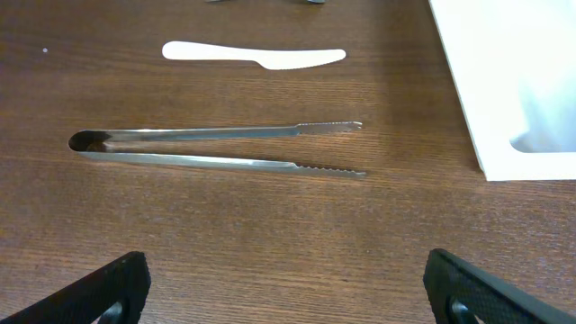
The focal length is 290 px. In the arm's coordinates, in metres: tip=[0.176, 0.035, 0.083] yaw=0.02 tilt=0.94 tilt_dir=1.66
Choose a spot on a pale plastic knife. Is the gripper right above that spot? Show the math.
Pale plastic knife: pixel (276, 59)
Spot straight below the gripper: (302, 288)
Gap right in the picture: about -0.021 m
Gap up in the picture: about 0.192 m
Picture right, in the arm's axes = (cos(yaw), sin(yaw)) = (cos(0.02), sin(0.02)) = (1.000, 0.020)
Picture up, in the arm's axes = (-sin(yaw), cos(yaw)) = (-0.020, 1.000)
Move = gap right * picture right + gap up * picture up = -0.021 * (1.000, 0.020) + 0.192 * (-0.020, 1.000) = (-0.025, 0.192) m
Goal = tip + move = (0.176, 0.035) + (-0.025, 0.192) = (0.151, 0.227) m
Distance to move = sqrt((-0.025)^2 + 0.192^2) = 0.194 m
Lined up (within 0.02 m)? 0.194 >= 0.02, so no
